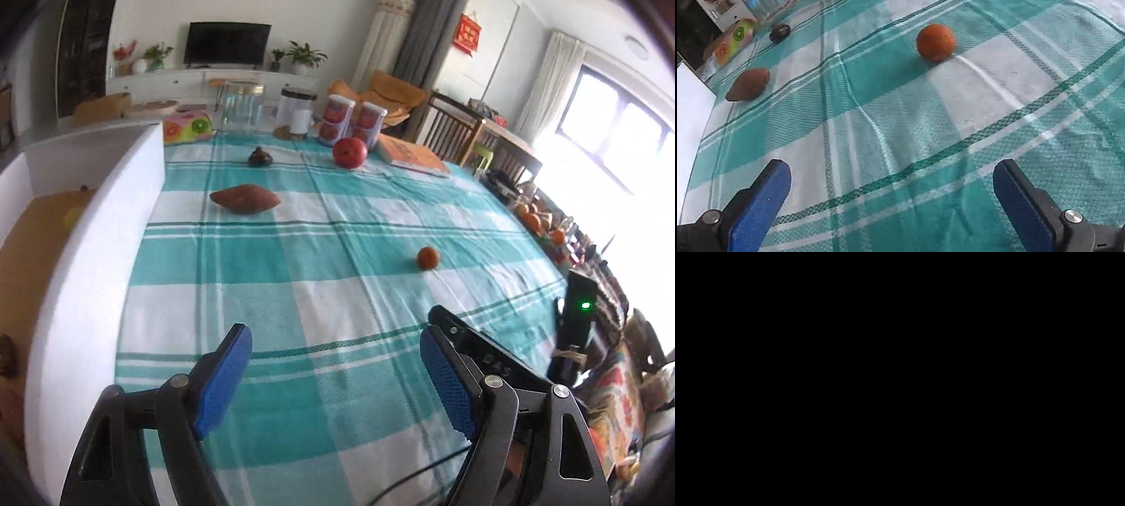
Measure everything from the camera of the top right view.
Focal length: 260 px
Hey, how wide's the orange at (936, 42), in millimeters? Answer: ~33 mm.
Quick one: depth of the orange at (936, 42), in millimeters? Answer: ~200 mm.
